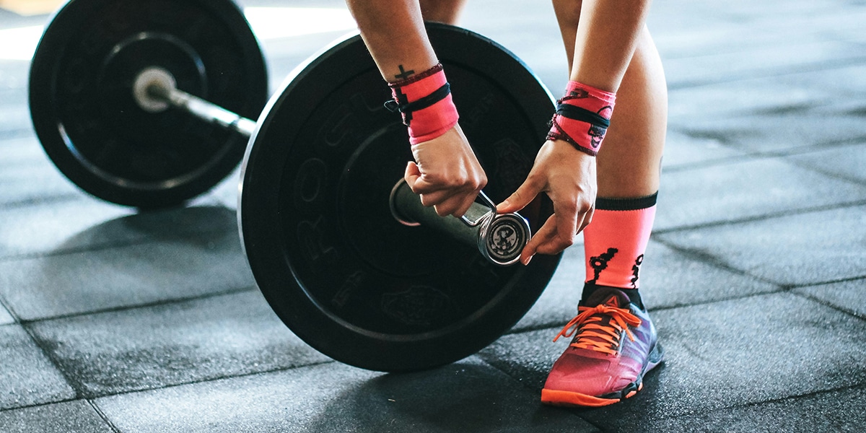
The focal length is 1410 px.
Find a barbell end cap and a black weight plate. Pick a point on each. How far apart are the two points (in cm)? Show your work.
Barbell end cap: pixel (505, 238), depth: about 154.2 cm
Black weight plate: pixel (355, 224), depth: about 177.2 cm
Difference across the image: about 17.7 cm
Depth difference = 177.2 - 154.2 = 23.0 cm
Distance = sqrt(difference across the image^2 + depth difference^2) = sqrt(17.7^2 + 23.0^2) = 29.0 cm
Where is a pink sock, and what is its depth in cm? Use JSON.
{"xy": [618, 239], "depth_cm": 180.3}
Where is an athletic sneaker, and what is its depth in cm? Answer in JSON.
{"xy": [603, 352], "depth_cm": 177.3}
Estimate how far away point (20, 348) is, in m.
1.971
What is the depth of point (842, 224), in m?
2.383
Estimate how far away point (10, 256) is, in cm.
238.3
